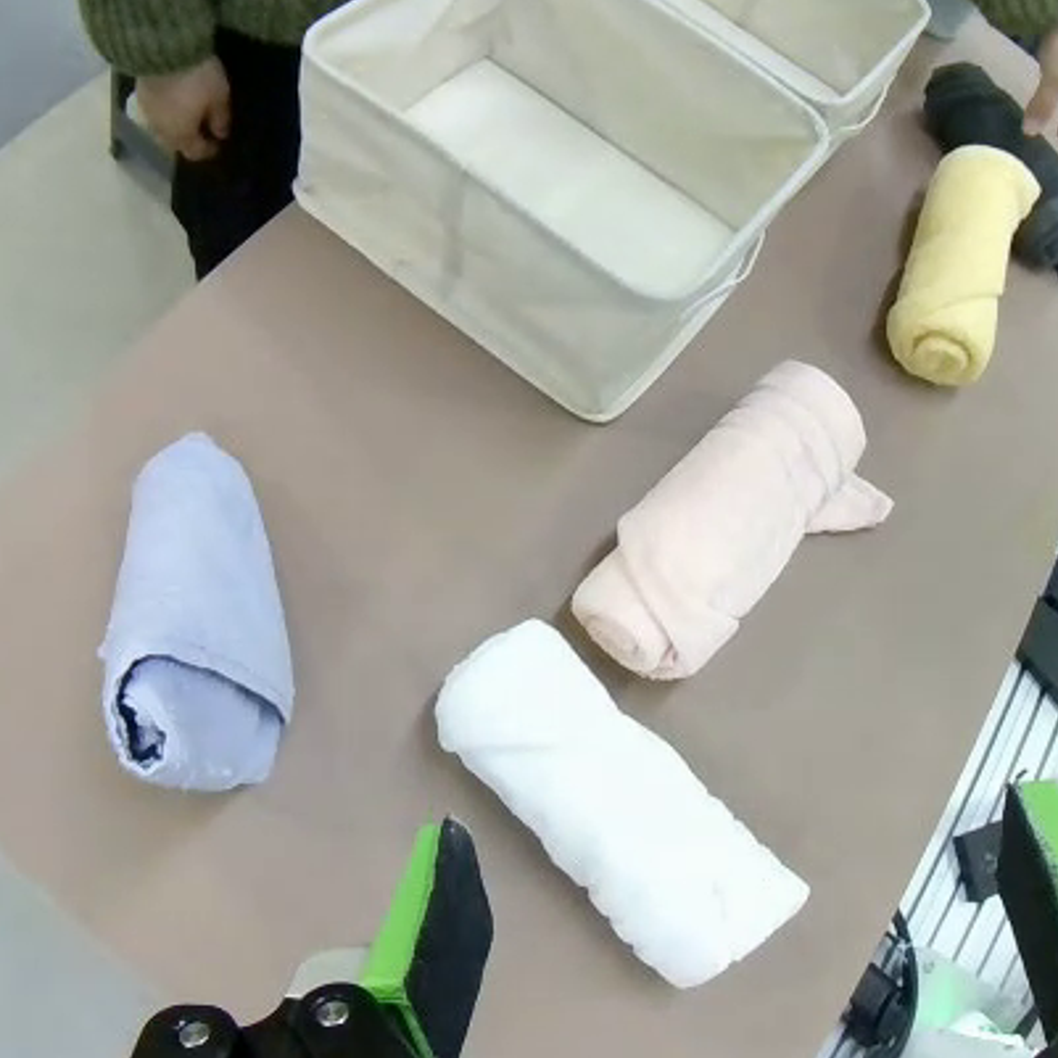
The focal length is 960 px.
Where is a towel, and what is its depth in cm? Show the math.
Pixel: (676, 871)
Edge pixels: (467, 660), (751, 950)
Size in the image = √((751 - 467)² + (950 - 660)²) = 406 px
Real size ≈ 20.7 cm
Depth = focal length × real size / size in the image = 960 × 20.7 / 406 = 48.9 cm
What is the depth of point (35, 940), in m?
1.079
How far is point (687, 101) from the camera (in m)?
0.620
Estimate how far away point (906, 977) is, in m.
0.672
